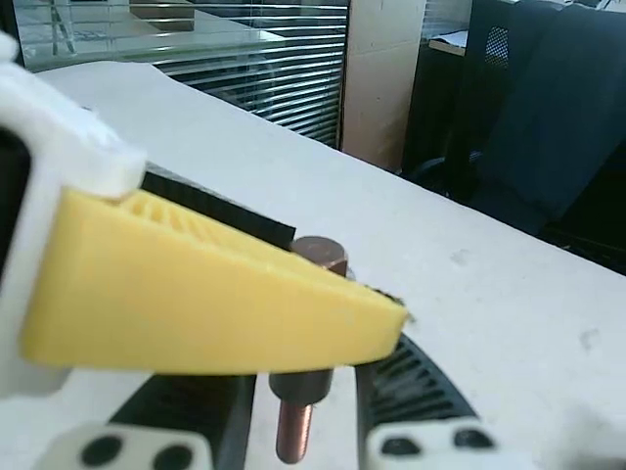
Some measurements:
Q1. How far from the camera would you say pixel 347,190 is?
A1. Roughly 462 mm from the viewpoint.

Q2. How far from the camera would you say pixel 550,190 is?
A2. Roughly 604 mm from the viewpoint.

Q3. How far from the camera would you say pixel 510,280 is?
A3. Roughly 369 mm from the viewpoint.

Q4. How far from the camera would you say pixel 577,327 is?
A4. Roughly 333 mm from the viewpoint.

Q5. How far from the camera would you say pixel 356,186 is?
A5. Roughly 473 mm from the viewpoint.

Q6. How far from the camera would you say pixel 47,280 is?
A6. Roughly 61 mm from the viewpoint.

